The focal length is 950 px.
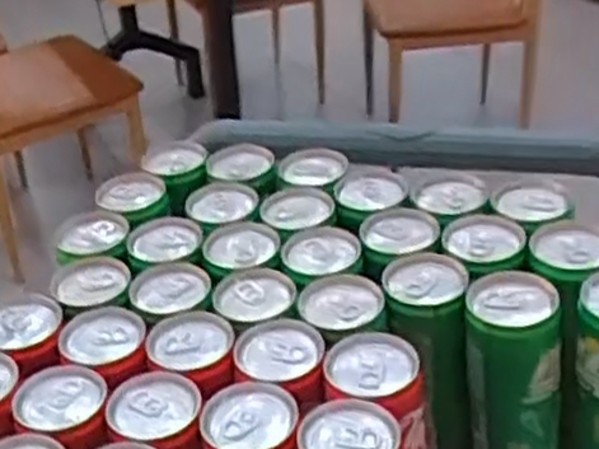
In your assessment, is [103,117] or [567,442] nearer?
[567,442]

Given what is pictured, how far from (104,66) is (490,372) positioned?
225.9 centimetres

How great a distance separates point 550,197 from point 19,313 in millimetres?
374

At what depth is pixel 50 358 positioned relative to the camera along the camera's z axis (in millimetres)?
581

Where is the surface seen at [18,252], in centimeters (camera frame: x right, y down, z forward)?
(-84.9, 8.5, 283.1)

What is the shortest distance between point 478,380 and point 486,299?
0.05 meters

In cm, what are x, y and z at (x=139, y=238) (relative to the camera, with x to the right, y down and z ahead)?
(-11.4, 1.0, 67.0)

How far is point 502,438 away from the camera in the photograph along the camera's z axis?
24.42 inches

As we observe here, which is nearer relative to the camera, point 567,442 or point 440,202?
point 567,442

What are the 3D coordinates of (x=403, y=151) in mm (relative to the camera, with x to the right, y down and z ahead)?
(90, -62, 824)

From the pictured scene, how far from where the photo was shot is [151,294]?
622 mm

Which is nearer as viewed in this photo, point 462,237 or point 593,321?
point 593,321

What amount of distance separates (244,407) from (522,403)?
184 mm

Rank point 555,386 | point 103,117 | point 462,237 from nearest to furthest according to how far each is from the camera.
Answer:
1. point 555,386
2. point 462,237
3. point 103,117

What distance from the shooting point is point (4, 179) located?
272.3 cm

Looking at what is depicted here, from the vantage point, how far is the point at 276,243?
66.0cm

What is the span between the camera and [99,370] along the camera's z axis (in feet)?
1.84

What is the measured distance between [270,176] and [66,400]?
26.3 cm

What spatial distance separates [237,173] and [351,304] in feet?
0.65

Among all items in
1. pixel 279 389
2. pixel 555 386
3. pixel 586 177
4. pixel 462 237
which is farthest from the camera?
pixel 586 177

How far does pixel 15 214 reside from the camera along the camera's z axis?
9.213 feet

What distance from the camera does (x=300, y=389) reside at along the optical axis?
537 millimetres

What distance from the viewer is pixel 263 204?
0.70 metres
